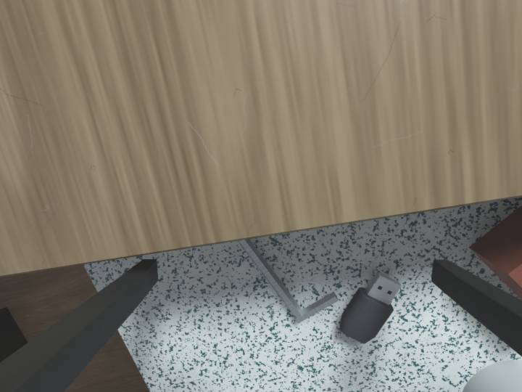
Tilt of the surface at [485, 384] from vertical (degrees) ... 0
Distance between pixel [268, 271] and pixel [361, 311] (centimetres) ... 4.9
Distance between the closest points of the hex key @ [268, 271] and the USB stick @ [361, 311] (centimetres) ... 0.5
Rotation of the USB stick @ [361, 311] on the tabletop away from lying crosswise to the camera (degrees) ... 64
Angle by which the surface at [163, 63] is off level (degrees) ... 0
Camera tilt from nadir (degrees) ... 14
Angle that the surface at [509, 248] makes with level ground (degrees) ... 90
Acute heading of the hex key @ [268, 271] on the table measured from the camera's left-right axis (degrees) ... 54
